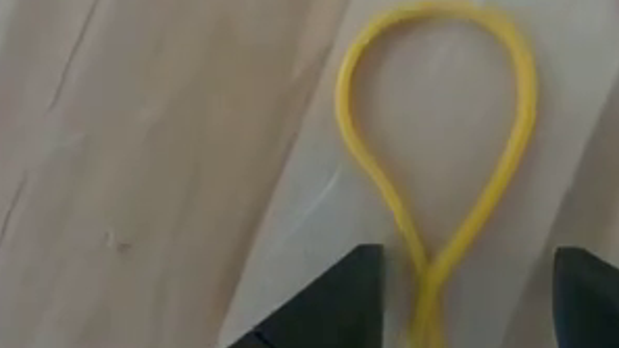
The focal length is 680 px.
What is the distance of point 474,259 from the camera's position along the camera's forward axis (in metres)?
0.113

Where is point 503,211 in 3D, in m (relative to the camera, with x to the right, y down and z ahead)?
(0.033, 0.006, 0.111)

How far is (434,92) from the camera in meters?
0.109

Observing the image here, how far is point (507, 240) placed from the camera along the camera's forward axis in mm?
112

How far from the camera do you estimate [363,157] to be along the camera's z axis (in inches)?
4.37

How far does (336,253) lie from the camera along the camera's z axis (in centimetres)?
11.6

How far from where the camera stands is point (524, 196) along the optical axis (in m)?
0.110

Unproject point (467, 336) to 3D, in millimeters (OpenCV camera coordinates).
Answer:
(28, 28, 116)

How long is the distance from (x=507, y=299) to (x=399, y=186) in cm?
2.8

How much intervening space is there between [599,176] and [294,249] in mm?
53

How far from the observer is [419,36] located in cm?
10.8

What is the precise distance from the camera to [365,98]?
0.110 meters

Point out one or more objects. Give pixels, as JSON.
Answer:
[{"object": "single yellow rubber band", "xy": [434, 184]}]
